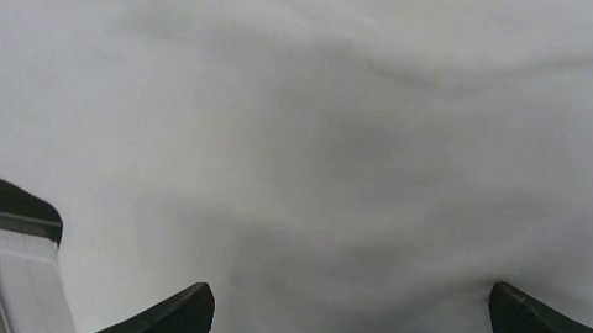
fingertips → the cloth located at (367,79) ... 2.6 inches.
